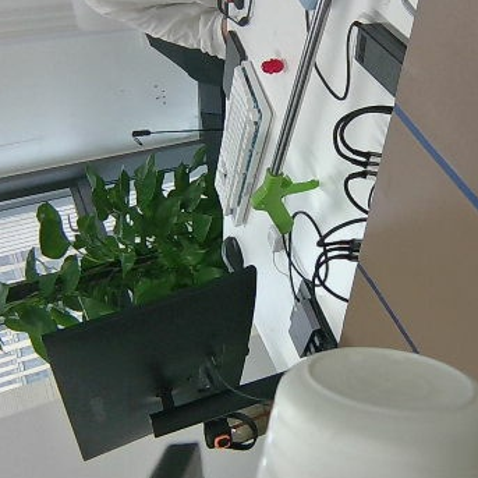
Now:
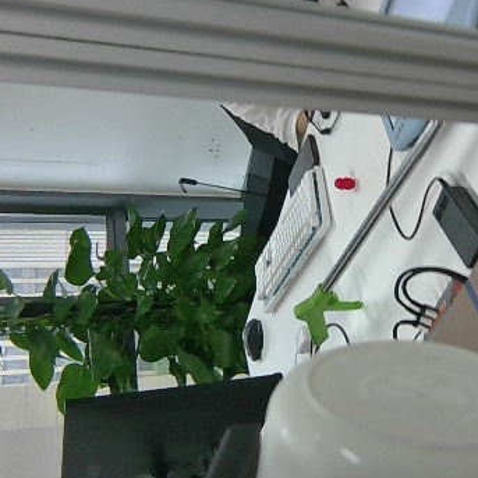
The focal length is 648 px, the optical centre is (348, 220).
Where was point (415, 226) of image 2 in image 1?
[346, 83]
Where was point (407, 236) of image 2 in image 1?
[341, 96]
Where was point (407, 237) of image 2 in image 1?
[341, 97]
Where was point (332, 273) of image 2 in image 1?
[277, 154]
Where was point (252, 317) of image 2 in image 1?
[227, 235]
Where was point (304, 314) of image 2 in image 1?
[261, 203]
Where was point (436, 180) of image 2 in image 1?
[353, 25]
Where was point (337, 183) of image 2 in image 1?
[265, 67]
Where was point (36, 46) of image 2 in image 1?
out of view
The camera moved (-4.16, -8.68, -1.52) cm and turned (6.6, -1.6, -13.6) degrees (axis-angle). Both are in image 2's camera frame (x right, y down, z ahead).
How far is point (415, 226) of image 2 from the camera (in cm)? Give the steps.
Same point in image 1: (346, 83)
Lens distortion: small
Corrected for the turn = (346, 83) rotated by (-6.6, 1.6, 13.6) degrees = (387, 164)
Shift in y = 164 − 226 = -62 px
Pixels from centre = 164 − 220 = -56 px
Depth = (focal length × move down − pixels from centre × move ahead) ÷ shift = (648 × (-8.68) − (-56) × (-1.52)) ÷ (-62) = (-5624.64 − 85.12) ÷ (-62) = -5709.76 ÷ (-62) = 92.1 cm
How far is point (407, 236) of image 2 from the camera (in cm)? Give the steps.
Same point in image 1: (341, 96)
Lens distortion: small
Corrected for the turn = (341, 96) rotated by (-6.6, 1.6, 13.6) degrees = (379, 175)
Shift in y = 175 − 236 = -61 px
Pixels from centre = 175 − 220 = -45 px
Depth = (focal length × move down − pixels from centre × move ahead) ÷ shift = (648 × (-8.68) − (-45) × (-1.52)) ÷ (-61) = (-5624.64 − 68.4) ÷ (-61) = -5693.04 ÷ (-61) = 93.3 cm
